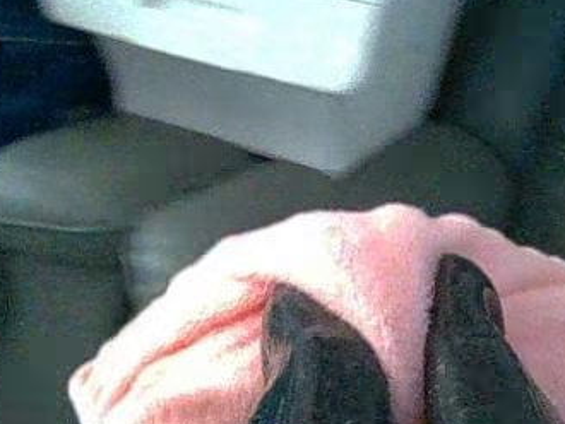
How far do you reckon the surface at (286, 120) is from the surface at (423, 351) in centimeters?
about 68.0 centimeters
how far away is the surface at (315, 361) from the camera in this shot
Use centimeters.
about 7.0 centimeters
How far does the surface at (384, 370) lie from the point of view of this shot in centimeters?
about 7.3 centimeters
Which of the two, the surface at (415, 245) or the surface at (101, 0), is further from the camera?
the surface at (101, 0)
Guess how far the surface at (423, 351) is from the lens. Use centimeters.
about 7.7 centimeters
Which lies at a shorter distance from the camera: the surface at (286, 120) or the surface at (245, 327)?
the surface at (245, 327)
